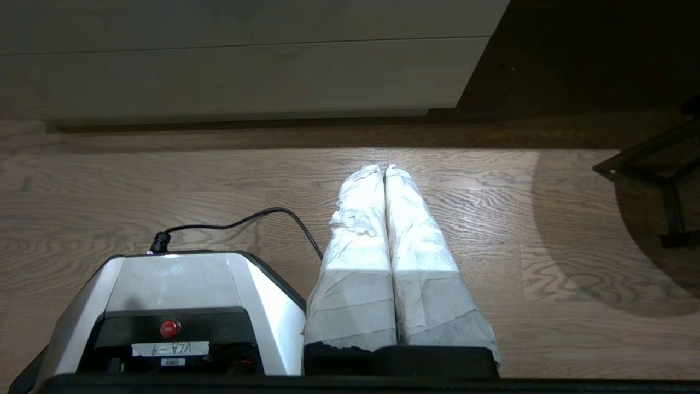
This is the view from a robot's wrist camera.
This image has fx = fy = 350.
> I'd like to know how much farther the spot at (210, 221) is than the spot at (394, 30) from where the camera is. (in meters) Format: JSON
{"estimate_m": 0.331}
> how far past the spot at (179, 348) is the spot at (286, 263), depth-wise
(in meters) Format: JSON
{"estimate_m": 0.269}
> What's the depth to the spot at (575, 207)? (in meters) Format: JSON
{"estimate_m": 0.840}
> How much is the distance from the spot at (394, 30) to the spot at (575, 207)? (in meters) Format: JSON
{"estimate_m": 0.622}
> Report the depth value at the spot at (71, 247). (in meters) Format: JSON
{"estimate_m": 0.886}
